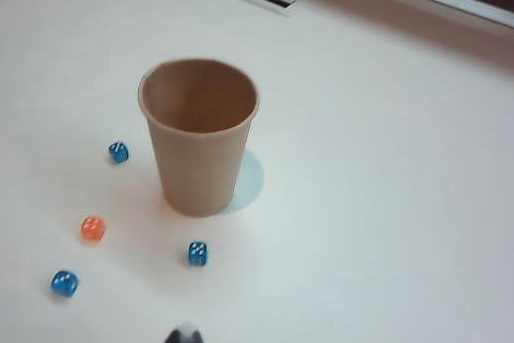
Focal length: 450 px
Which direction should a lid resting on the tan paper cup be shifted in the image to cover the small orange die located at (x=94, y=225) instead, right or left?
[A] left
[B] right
A
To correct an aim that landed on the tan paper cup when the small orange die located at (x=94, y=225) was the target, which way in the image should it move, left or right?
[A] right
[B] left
B
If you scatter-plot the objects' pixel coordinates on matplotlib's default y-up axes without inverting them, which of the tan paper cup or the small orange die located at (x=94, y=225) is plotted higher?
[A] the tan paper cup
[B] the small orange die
B
